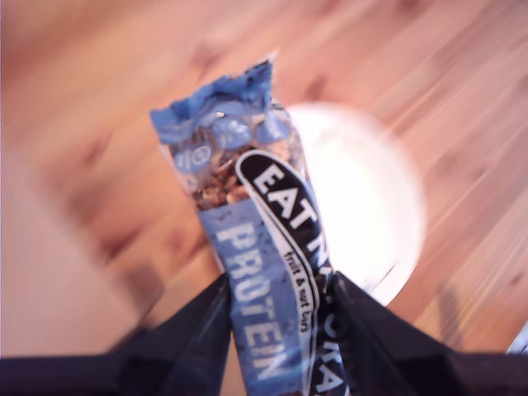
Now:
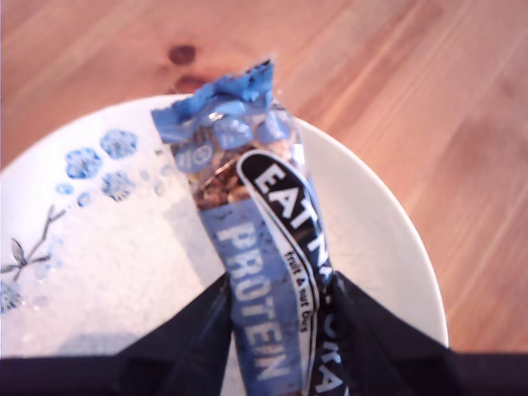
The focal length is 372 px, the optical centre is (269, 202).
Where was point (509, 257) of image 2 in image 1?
[459, 214]
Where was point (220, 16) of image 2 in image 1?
[339, 67]
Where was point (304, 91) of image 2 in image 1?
[377, 115]
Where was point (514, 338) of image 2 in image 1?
[454, 248]
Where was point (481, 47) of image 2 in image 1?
[468, 110]
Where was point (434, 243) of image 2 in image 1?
[426, 200]
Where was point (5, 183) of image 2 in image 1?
hidden
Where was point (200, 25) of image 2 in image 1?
[329, 69]
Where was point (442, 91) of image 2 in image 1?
[444, 129]
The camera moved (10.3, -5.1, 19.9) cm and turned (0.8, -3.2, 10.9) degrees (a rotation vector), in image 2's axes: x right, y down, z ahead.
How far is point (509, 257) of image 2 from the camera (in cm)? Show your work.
Match in image 1: (459, 214)
Lens distortion: small
With the camera's turn undone = (459, 214) rotated by (-0.8, 3.2, -10.9) degrees = (485, 180)
Parallax in y = 180 - 257 = -77 px
Pixels from centre = 180 - 202 = -22 px
Depth = (focal length × move down - pixels from centre × move ahead) / parallax = (372 × (-5.1) - (-22) × 19.9) / (-77) = (-1897.2 - (-437.8)) / (-77) = -1459.4 / (-77) = 19.0 cm
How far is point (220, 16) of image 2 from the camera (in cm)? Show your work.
Match in image 1: (339, 67)
Lens distortion: small
With the camera's turn undone = (339, 67) rotated by (-0.8, 3.2, -10.9) degrees = (334, 59)
Parallax in x = 334 - 220 = 114 px
Pixels from centre = 334 - 269 = 65 px
Depth = (focal length × move right - pixels from centre × move ahead) / parallax = (372 × 10.3 - 65 × 19.9) / 114 = (3831.6 - 1293.5) / 114 = 2538.1 / 114 = 22.3 cm
